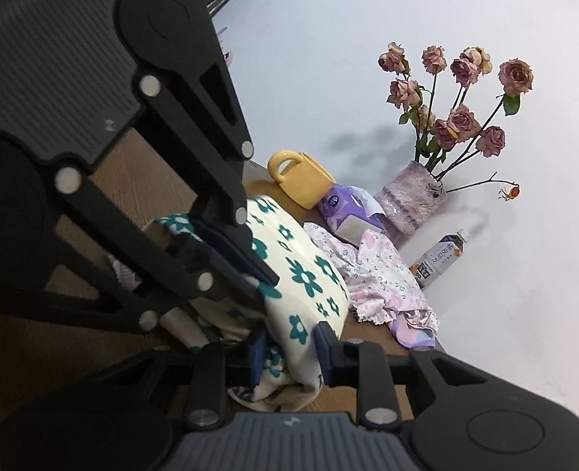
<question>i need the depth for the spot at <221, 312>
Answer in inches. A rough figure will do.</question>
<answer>Looks like 6 inches.</answer>
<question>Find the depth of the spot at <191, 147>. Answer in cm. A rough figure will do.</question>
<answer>It's roughly 10 centimeters from the lens.</answer>
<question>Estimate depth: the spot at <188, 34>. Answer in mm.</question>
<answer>About 91 millimeters from the camera.</answer>
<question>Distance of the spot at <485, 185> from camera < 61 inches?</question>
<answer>yes</answer>
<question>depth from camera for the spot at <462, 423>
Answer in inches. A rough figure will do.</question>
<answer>Looks like 2 inches.</answer>
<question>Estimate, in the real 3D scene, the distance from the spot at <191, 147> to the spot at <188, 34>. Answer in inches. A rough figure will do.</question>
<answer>About 2 inches, straight-line.</answer>
